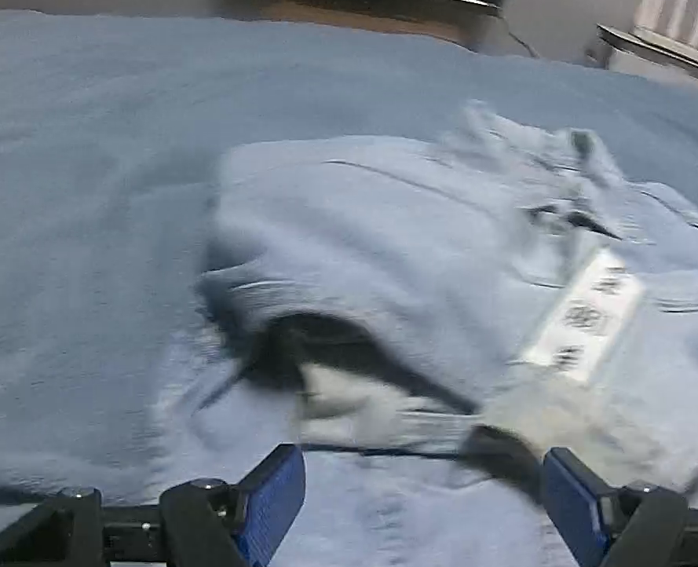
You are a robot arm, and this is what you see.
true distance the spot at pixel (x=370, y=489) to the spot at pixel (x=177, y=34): 28.3 inches
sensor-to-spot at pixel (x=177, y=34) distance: 29.7 inches
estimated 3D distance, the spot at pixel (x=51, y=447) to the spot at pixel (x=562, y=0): 74.0 inches
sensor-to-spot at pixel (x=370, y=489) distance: 9.9 inches
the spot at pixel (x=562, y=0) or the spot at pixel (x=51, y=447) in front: the spot at pixel (x=51, y=447)
